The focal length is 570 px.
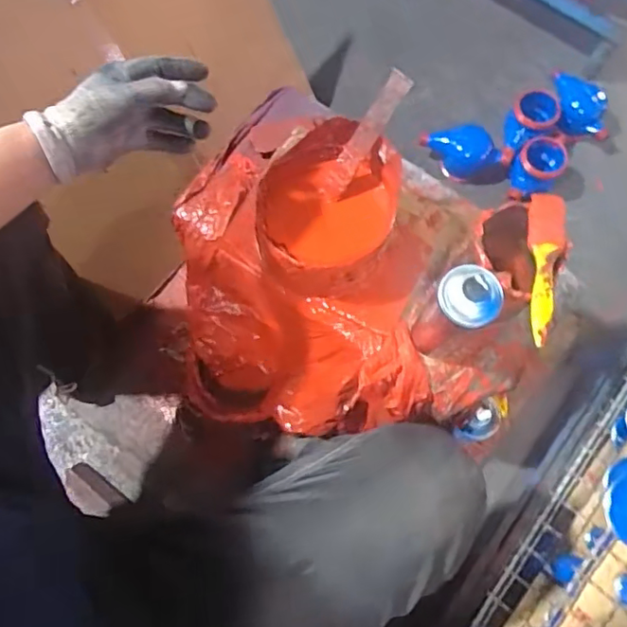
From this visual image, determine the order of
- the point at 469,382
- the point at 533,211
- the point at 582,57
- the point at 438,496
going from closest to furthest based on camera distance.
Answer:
the point at 438,496 < the point at 533,211 < the point at 469,382 < the point at 582,57

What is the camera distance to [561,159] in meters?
1.027

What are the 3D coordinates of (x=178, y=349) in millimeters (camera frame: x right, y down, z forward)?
(-220, 59, 927)

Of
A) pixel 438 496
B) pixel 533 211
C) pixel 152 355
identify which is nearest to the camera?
pixel 438 496

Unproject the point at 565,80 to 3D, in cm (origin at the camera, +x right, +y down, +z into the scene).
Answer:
(48.6, -45.0, 109.5)

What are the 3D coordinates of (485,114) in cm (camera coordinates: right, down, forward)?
(36.0, -41.7, 118.9)

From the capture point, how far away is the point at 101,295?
2.924 ft

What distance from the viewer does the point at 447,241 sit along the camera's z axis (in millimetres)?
748

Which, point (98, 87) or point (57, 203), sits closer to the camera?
point (98, 87)

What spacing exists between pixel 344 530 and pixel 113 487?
1.809ft

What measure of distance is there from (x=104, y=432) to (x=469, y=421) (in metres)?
0.568

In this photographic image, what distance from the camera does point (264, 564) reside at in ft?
1.548

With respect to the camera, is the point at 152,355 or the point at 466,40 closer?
the point at 152,355

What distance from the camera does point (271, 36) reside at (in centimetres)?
95.4

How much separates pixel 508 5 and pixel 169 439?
3.425ft

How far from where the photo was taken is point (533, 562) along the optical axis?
0.690 metres

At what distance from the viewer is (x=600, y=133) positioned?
1.094 m

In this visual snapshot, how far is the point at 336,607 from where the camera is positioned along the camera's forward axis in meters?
0.467

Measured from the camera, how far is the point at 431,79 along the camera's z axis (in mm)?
1223

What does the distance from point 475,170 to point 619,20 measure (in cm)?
37.1

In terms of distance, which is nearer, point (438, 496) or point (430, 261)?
point (438, 496)

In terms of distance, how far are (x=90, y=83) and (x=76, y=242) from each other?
386 millimetres

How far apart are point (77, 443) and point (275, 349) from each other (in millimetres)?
367
